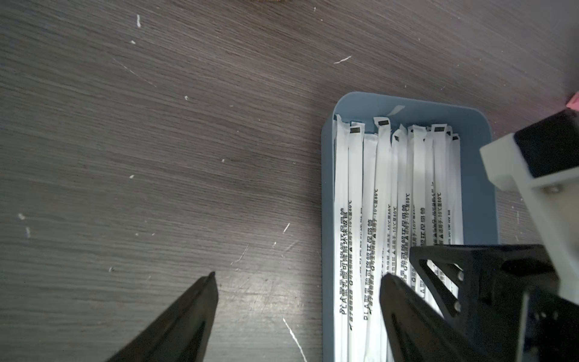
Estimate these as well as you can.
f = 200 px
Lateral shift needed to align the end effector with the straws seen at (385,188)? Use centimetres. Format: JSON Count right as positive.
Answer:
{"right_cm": 9.5}
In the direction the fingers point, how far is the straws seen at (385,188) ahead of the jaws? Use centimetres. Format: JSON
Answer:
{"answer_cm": 11.8}
